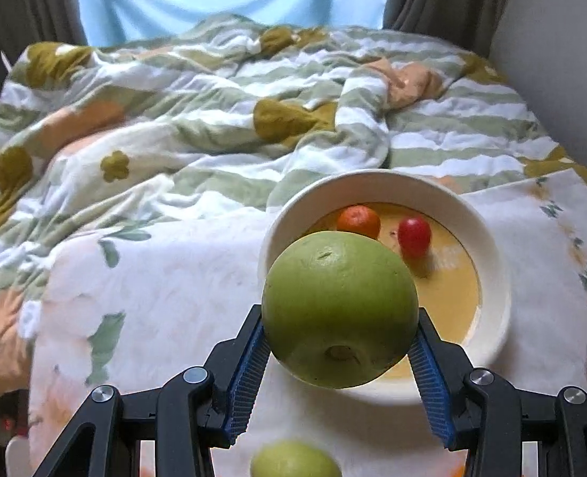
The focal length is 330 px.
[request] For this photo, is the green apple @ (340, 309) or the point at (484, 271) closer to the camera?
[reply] the green apple @ (340, 309)
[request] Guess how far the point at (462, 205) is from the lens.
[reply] 26.3 cm
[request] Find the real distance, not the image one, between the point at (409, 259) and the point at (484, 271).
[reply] 6.8 cm
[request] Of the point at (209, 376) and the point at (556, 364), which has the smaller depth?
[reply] the point at (209, 376)
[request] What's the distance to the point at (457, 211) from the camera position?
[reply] 26.8 cm
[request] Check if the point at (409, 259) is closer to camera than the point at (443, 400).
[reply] no
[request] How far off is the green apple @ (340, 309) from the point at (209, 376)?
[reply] 3.9 cm
